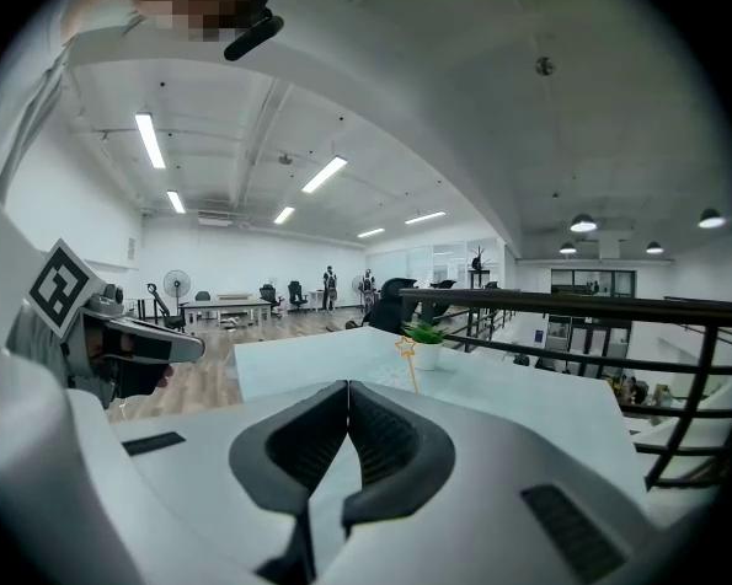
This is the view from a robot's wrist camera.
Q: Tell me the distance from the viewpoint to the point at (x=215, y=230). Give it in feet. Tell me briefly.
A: 13.6 ft, roughly.
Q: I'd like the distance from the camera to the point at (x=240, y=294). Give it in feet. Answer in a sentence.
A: Its depth is about 14.4 ft.
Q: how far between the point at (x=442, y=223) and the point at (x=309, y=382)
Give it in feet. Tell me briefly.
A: About 18.6 ft, straight-line.
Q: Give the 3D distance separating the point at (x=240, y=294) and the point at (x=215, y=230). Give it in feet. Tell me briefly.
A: About 6.6 ft.
